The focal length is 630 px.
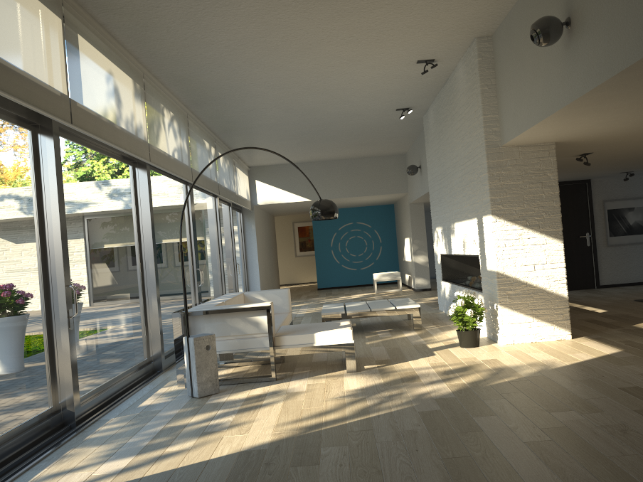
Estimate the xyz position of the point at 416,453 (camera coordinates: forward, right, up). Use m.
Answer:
(3.20, 0.48, -1.08)

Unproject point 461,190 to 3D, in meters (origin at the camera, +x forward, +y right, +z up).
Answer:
(7.45, 1.66, 0.60)

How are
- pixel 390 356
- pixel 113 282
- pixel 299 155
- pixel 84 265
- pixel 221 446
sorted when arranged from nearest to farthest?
pixel 221 446 → pixel 84 265 → pixel 113 282 → pixel 390 356 → pixel 299 155

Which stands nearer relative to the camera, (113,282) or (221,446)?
(221,446)

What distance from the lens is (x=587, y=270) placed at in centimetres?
1113

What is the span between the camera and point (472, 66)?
6420mm

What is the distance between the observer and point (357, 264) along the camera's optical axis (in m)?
17.3

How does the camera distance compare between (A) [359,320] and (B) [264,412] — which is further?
(A) [359,320]

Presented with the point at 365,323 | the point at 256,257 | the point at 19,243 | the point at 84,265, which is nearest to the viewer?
the point at 19,243

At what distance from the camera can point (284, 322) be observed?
21.9 feet

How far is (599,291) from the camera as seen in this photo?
34.9 feet

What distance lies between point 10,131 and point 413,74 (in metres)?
4.68

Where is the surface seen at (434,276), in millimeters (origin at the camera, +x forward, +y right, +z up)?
(18349, 3295, -1049)

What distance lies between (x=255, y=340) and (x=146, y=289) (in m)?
1.49

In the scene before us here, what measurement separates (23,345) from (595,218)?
9.85 m

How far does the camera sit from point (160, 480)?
314cm

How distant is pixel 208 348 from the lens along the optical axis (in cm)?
506

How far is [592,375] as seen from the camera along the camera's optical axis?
14.9ft

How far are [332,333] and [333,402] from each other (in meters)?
1.07

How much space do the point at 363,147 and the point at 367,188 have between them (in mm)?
1582

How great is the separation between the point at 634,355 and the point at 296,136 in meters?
6.96

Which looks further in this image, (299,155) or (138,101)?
(299,155)

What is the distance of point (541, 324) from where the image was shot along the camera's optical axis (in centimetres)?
615
